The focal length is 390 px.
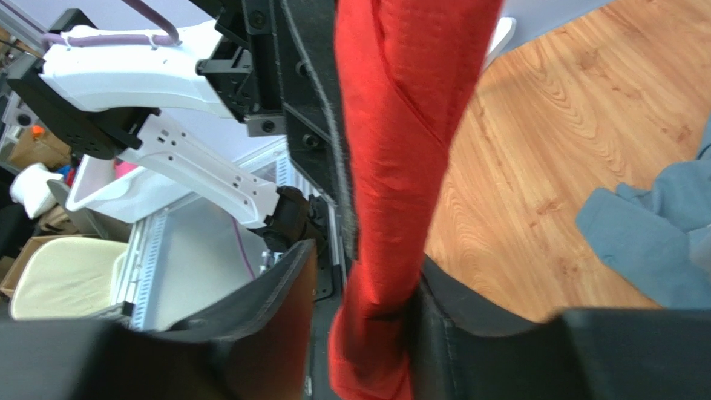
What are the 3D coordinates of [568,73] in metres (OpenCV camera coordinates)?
(0.337, -0.200, 0.613)

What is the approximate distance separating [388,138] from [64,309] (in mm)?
1517

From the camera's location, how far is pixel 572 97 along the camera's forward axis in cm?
58.8

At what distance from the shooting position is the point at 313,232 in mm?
640

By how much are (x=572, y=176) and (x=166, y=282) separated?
0.797m

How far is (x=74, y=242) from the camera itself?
1330 mm

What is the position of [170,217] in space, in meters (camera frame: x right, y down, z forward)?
(-0.456, 0.044, 0.960)

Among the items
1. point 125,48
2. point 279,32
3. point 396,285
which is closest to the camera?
point 396,285

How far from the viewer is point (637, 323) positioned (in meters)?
0.033

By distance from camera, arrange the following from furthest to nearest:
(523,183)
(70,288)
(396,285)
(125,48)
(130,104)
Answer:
1. (70,288)
2. (523,183)
3. (130,104)
4. (125,48)
5. (396,285)

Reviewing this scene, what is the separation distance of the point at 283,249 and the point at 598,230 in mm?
429

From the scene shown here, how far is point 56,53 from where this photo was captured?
34.8 cm

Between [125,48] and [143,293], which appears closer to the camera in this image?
[125,48]

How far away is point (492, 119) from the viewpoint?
63.9 centimetres

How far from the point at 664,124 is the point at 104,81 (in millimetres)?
640

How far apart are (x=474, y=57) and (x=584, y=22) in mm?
735

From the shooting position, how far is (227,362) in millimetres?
54

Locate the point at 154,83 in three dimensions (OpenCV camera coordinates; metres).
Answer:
(-0.164, -0.095, 0.318)

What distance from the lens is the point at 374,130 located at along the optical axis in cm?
8.0

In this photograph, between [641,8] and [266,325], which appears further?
[641,8]

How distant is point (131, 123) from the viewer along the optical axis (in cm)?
42.7

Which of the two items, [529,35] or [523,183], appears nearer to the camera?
[523,183]

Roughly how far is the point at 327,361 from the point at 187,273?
0.413 m
